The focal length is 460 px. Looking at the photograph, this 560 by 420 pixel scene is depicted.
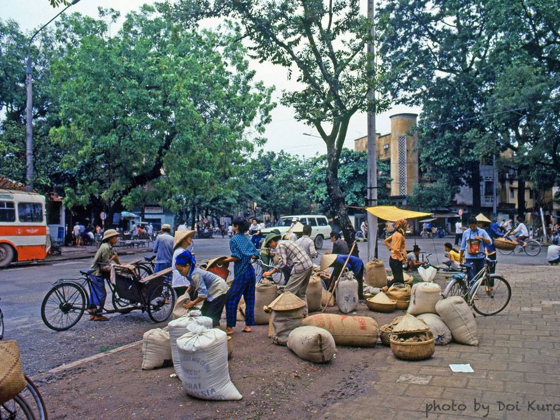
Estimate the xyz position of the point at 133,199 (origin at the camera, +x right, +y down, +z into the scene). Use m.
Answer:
(-6.71, -0.47, 21.09)

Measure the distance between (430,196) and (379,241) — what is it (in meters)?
5.44

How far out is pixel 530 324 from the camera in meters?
6.92

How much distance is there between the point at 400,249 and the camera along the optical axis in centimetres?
923

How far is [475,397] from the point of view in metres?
4.10

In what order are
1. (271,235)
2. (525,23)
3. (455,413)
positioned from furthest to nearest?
(525,23)
(271,235)
(455,413)

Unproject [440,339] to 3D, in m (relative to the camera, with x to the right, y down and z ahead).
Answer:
(2.05, 1.66, 5.91)

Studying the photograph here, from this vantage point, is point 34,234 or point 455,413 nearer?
point 455,413

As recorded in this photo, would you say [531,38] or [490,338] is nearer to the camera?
[490,338]

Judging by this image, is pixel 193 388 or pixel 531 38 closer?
pixel 193 388

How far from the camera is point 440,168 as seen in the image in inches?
1316

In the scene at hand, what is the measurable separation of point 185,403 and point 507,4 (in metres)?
24.2

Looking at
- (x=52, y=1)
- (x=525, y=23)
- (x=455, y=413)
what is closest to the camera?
(x=455, y=413)

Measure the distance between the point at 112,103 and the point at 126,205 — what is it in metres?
4.46

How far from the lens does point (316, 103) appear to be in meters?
11.8

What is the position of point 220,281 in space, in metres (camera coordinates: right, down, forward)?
(-0.74, 0.89, 5.72)

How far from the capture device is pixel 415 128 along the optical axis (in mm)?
31641

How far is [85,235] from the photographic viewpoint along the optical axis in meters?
28.7

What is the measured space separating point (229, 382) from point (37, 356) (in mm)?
3057

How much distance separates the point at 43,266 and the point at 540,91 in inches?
851

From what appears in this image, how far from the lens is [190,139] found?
63.0 ft

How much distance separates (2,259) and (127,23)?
11800 millimetres

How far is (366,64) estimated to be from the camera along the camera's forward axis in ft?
37.0
